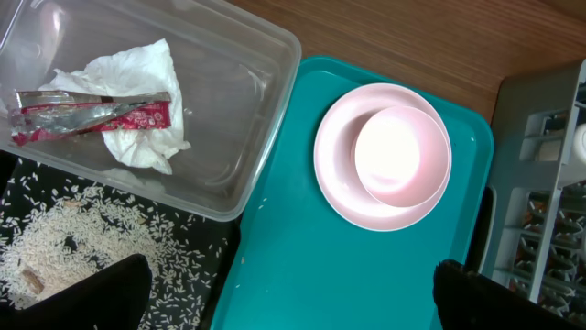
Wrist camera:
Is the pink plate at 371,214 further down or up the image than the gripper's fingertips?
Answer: The pink plate at 371,214 is further up in the image.
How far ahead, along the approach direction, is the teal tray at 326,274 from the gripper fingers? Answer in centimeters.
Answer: Close to 21.1cm.
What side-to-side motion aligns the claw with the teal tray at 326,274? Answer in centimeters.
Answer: That's 4.2cm to the right.
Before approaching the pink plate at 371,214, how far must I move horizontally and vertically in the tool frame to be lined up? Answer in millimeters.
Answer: Go 99mm to the right and 152mm down.
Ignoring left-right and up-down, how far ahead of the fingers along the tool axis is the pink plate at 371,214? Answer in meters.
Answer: Estimated 0.245m.
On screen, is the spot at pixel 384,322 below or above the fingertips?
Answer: In the picture, the spot at pixel 384,322 is below the fingertips.
